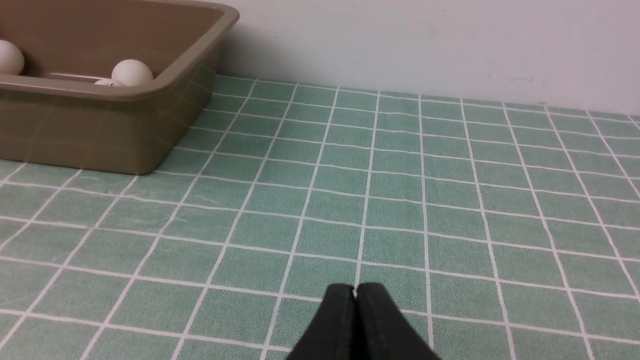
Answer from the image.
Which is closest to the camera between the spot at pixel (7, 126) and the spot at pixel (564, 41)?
The spot at pixel (7, 126).
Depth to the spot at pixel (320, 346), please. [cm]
8.5cm.
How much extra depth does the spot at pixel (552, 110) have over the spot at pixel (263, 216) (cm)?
17.8cm.
